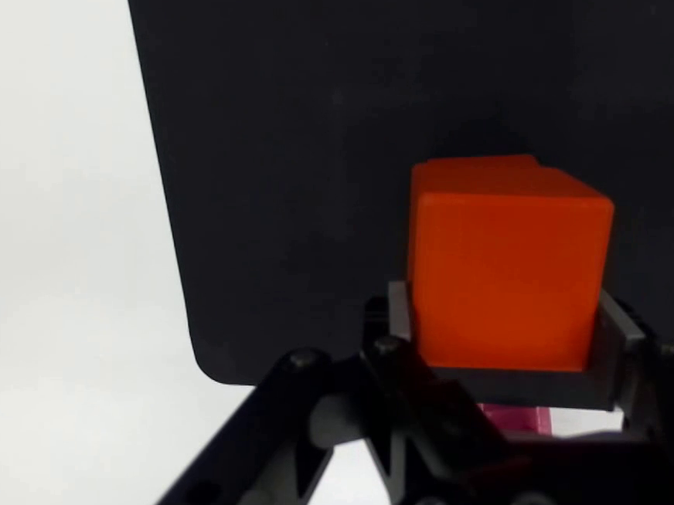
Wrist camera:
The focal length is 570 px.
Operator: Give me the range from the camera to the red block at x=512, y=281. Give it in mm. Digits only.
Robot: 150
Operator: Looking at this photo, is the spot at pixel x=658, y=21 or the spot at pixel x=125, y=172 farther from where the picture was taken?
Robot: spot at pixel x=125, y=172
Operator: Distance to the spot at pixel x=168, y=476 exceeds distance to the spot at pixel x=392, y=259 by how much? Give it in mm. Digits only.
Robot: 108
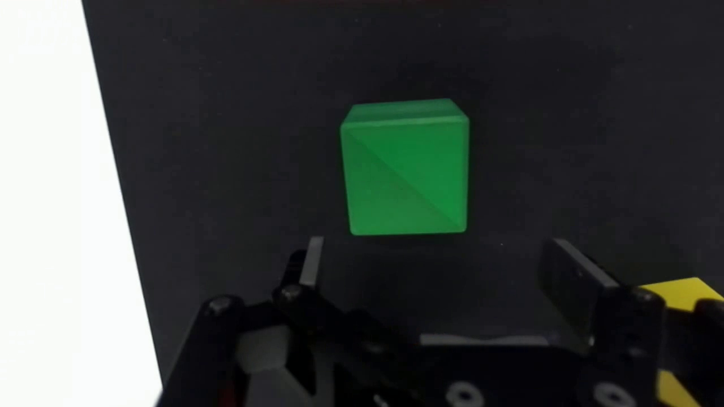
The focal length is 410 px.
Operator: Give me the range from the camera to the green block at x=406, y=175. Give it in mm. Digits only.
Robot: 167
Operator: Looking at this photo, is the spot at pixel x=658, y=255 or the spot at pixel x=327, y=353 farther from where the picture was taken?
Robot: spot at pixel x=658, y=255
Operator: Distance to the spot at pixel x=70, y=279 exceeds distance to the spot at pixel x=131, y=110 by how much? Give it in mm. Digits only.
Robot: 57
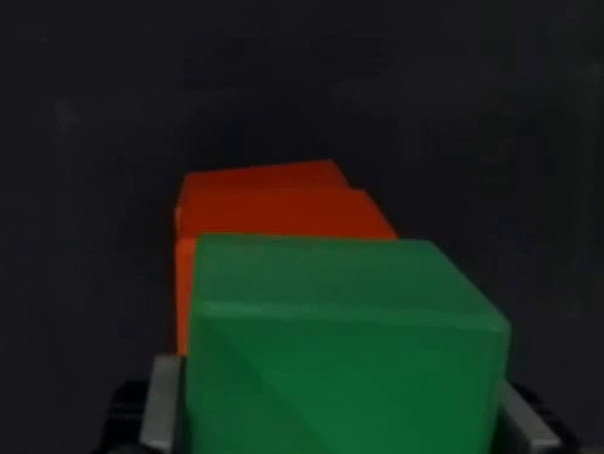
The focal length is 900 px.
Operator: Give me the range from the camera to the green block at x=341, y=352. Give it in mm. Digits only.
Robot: 147
